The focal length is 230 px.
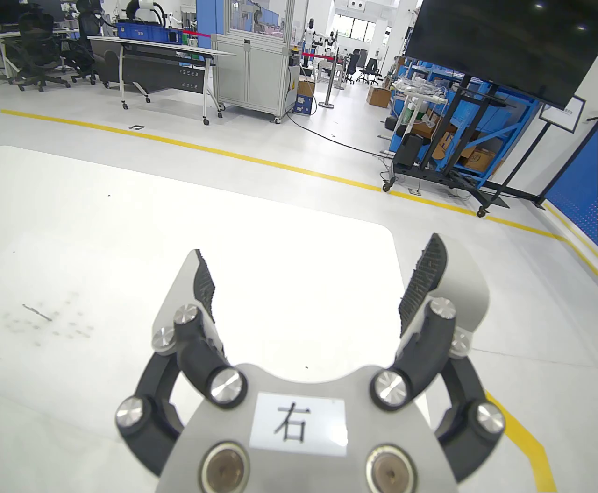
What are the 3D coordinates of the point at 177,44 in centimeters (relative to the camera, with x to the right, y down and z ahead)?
(-141.7, -210.7, 229.7)

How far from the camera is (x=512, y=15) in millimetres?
1312

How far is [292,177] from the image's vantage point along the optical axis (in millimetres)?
2112

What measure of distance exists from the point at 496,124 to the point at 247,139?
8.751 ft

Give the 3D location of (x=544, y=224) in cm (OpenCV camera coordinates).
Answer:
(252.4, -9.9, 222.5)

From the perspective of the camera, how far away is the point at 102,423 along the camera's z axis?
0.626 feet

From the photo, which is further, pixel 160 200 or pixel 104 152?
pixel 104 152

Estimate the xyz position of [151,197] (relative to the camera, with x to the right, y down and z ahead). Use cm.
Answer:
(-30.8, -7.4, 43.3)

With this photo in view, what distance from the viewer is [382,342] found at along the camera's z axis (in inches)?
12.26

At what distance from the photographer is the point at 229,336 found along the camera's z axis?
27.8 cm

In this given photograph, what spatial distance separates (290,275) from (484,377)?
1214 millimetres

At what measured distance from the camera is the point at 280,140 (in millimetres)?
2722

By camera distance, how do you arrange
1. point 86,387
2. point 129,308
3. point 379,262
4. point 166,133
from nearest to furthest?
point 86,387 < point 129,308 < point 379,262 < point 166,133

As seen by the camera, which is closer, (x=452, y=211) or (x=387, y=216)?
(x=387, y=216)

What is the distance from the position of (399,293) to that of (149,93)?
13.972 feet

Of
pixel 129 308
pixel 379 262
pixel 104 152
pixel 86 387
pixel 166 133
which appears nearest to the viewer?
pixel 86 387

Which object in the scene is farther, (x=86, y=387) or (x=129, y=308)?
(x=129, y=308)

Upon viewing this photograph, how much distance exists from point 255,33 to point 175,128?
1.53 metres

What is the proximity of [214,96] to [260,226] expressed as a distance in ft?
10.48

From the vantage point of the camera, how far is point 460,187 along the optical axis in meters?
2.25

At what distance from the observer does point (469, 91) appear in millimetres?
1766

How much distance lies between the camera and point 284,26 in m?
2.49

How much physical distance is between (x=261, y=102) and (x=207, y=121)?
885mm
